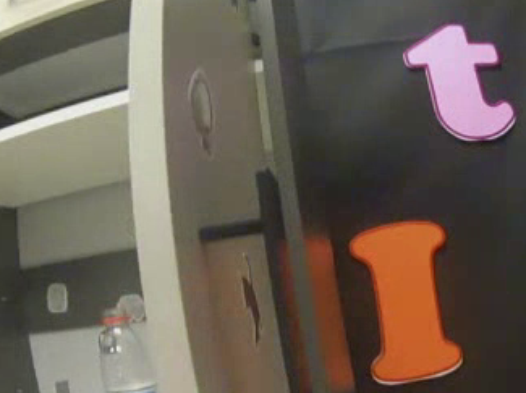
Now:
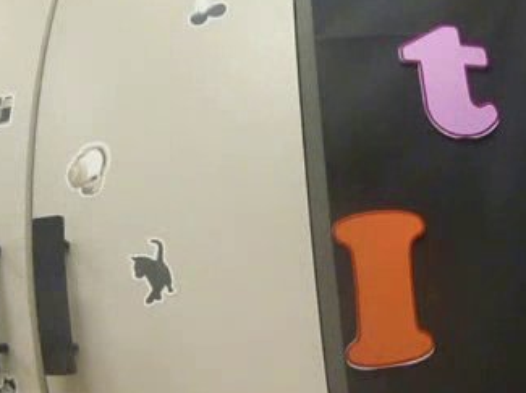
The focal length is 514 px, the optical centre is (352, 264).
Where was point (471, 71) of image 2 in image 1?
[482, 70]
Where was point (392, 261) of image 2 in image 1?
[413, 273]
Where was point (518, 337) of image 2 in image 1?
out of view
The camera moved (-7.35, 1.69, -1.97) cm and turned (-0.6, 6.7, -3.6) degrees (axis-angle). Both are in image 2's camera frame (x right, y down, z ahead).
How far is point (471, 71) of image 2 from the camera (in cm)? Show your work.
In image 1: (482, 70)
Lens distortion: too large to triangulate
Depth ≈ 100.3 cm
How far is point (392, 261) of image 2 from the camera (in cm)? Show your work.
In image 1: (413, 273)
Lens distortion: small
Without the rotation = (413, 273) rotated by (0.6, -6.7, 3.6) degrees = (352, 269)
Shift in x = 352 - 392 = -40 px
Pixels from centre = 352 - 352 = 0 px
Depth = (focal length · move right - pixels from centre · move ahead) / shift = (514 · (-7.35) - 0 · (-1.97)) / (-40) = (-3777.9 - 0) / (-40) = -3777.9 / (-40) = 94.4 cm
